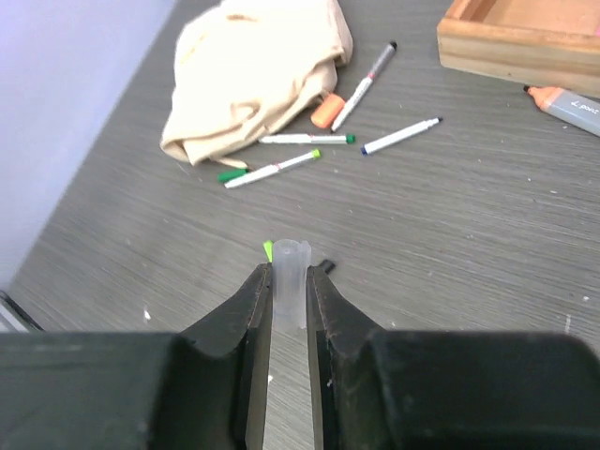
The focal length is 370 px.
depth at pixel column 347, row 80: 0.451 meters
depth at pixel column 255, row 427: 0.077 meters
pixel column 67, row 260 distance from lens: 0.566 meters
